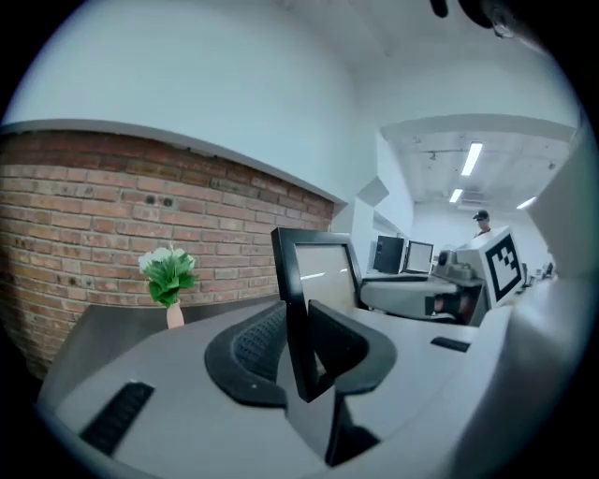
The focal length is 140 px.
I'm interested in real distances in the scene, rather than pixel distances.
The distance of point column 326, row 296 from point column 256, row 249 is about 66.0 cm.
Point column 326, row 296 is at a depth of 12.3 cm.
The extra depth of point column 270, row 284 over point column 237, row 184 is 18.4 cm.
